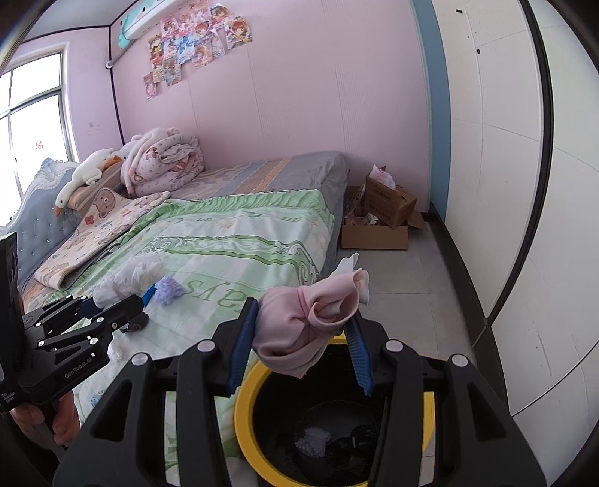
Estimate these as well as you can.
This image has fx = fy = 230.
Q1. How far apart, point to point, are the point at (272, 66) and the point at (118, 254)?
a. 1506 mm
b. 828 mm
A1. a

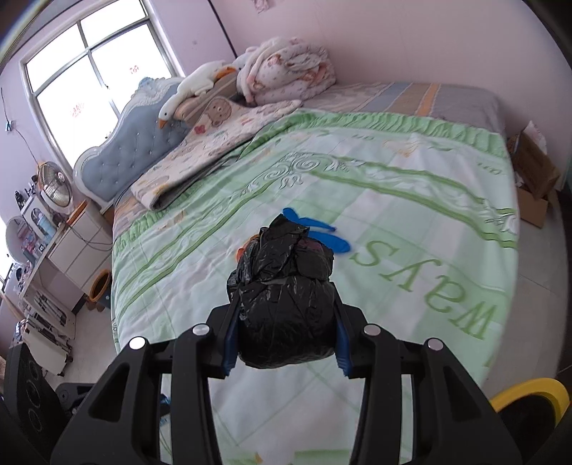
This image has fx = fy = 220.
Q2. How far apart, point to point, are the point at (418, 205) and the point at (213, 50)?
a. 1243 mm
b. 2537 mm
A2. b

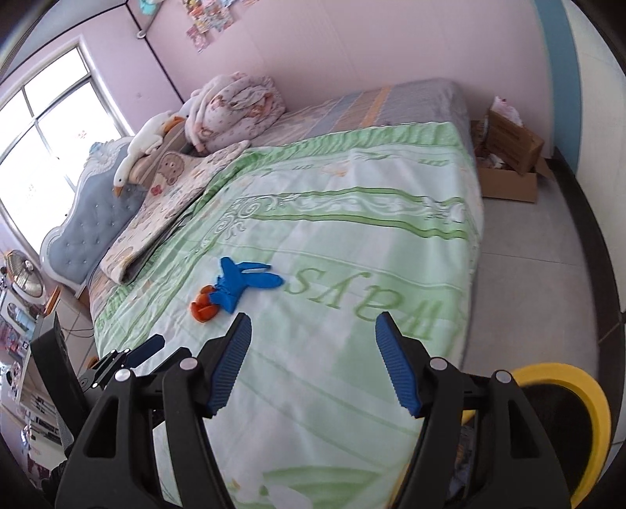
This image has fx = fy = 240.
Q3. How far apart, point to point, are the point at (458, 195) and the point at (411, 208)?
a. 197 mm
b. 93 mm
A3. b

